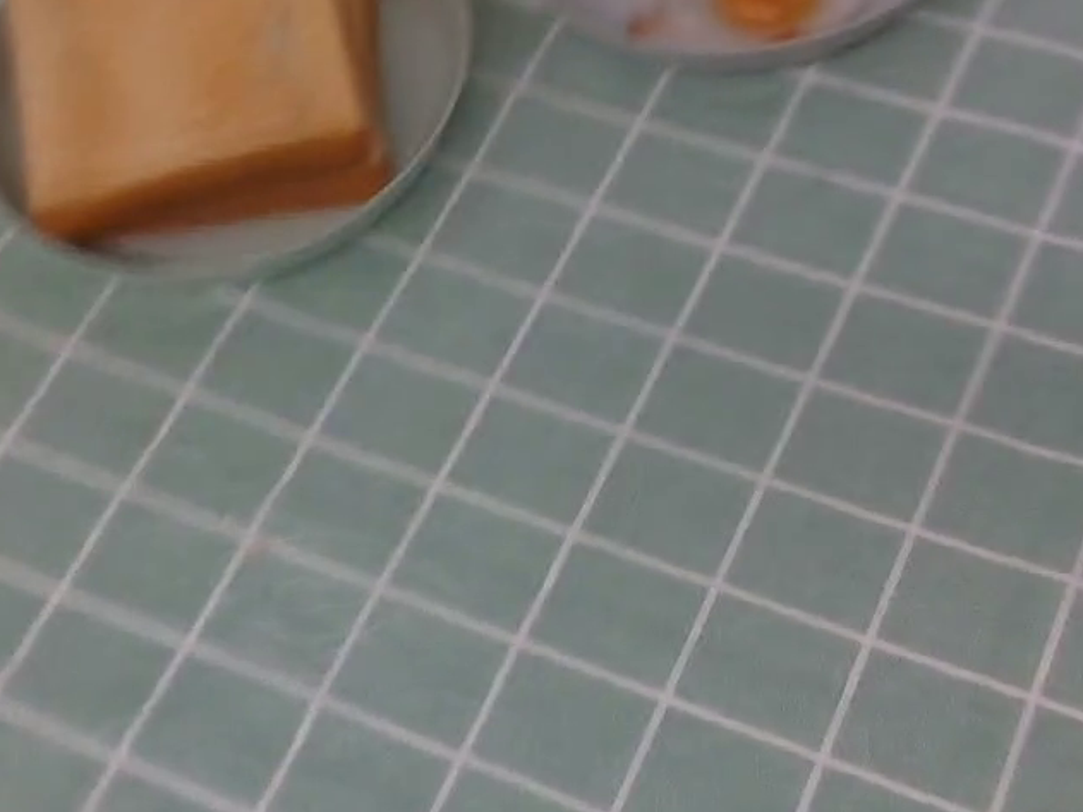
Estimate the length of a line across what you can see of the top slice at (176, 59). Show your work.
Physical span: about 11.8 cm
Opposite edges: (18, 98), (341, 19)
Span in pixels = sqrt((341 - 18)^2 + (98 - 19)^2) = 333 px
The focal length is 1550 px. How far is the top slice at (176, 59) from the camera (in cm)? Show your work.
Depth = focal length * physical span / span in pixels = 1550 * 11.8 / 333 = 54.9 cm
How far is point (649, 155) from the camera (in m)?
0.563
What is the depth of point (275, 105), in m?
0.524
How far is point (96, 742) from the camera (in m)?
0.478
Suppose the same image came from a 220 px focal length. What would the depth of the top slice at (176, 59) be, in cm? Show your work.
Depth = focal length * physical span / span in pixels = 220 * 11.8 / 333 = 7.8 cm
